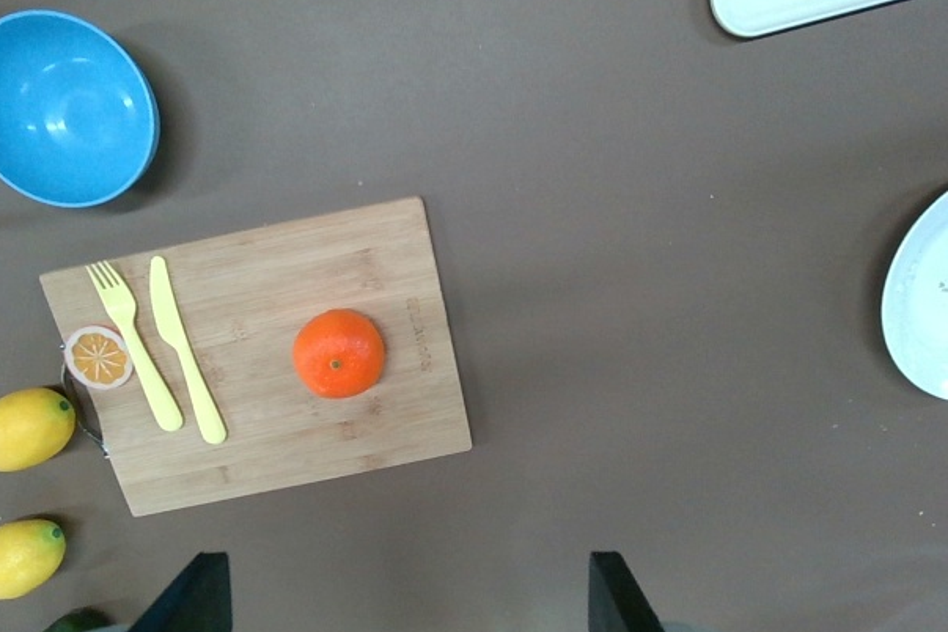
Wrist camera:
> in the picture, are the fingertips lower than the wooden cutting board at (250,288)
yes
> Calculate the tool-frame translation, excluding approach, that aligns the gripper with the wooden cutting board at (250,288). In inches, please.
left: 6.3, then up: 2.8
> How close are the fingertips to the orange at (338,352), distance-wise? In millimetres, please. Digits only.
334
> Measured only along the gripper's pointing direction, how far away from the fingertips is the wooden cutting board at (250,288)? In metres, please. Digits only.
0.365
